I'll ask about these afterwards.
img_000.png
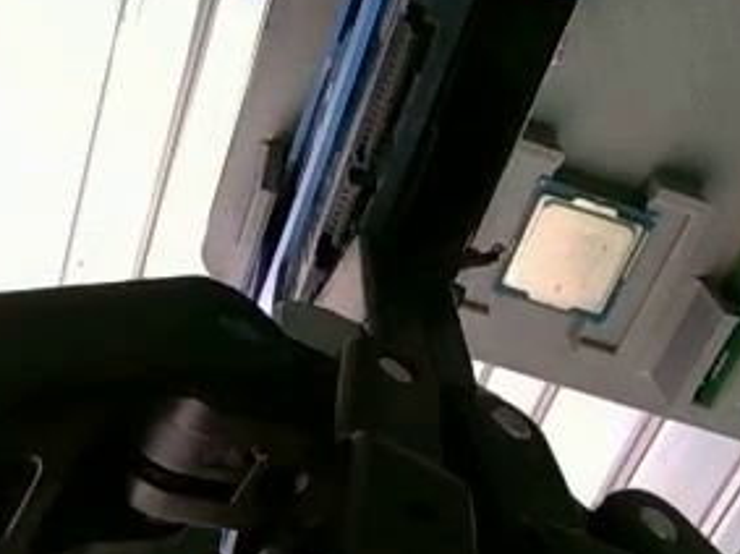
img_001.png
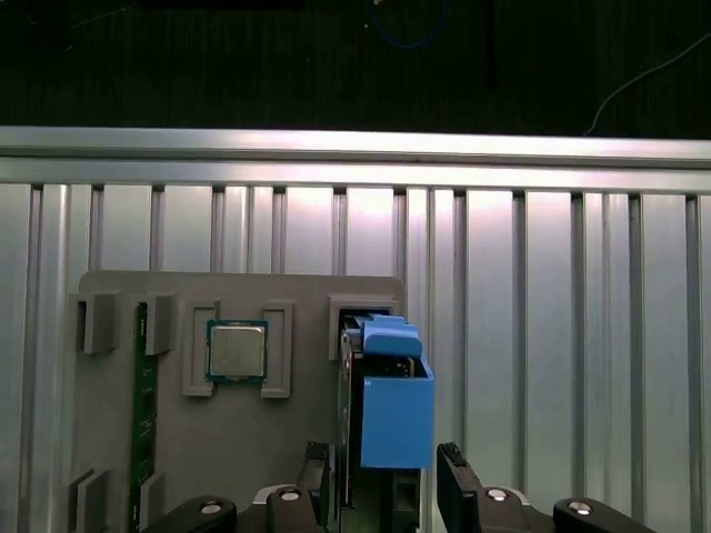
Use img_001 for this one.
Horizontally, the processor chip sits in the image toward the left.
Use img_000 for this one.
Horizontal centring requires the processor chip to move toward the left.
